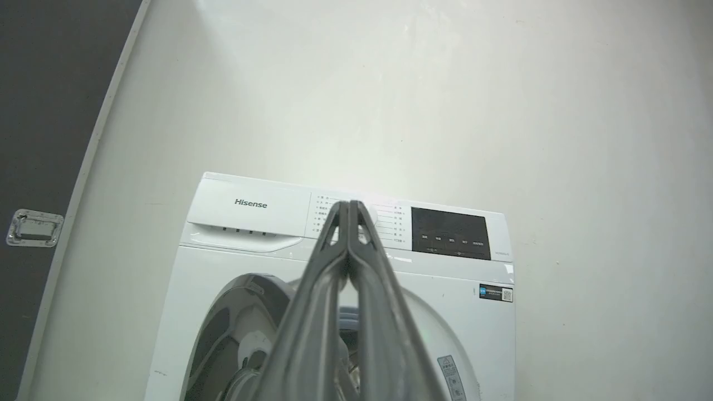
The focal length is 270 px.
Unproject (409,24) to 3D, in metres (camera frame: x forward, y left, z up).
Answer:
(0.999, -0.208, 0.636)

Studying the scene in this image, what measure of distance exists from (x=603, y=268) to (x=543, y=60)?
78.8 centimetres

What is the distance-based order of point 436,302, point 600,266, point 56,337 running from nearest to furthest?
point 436,302
point 56,337
point 600,266

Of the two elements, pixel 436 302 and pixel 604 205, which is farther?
pixel 604 205

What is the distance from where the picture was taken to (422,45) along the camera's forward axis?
0.98m

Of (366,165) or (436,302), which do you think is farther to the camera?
(366,165)

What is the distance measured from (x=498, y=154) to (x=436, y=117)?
243 millimetres

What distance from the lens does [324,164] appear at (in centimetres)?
84.1

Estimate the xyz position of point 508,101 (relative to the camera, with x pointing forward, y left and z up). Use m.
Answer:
(0.967, -0.561, 0.335)

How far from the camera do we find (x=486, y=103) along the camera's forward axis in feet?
3.13

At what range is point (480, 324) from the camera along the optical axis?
468 millimetres

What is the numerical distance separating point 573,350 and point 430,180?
0.70 m

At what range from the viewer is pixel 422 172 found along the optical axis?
0.86 metres

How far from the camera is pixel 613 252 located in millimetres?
877

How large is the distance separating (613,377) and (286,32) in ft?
5.24

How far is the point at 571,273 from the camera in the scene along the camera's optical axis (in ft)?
2.81

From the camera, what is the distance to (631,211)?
36.04 inches

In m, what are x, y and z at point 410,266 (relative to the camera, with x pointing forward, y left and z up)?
(0.484, -0.102, -0.129)

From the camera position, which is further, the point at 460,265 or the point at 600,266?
the point at 600,266

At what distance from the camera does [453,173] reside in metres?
0.88

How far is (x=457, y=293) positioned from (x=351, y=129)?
583mm

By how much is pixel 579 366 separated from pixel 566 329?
124 mm

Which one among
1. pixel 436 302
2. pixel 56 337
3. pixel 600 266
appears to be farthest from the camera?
pixel 600 266
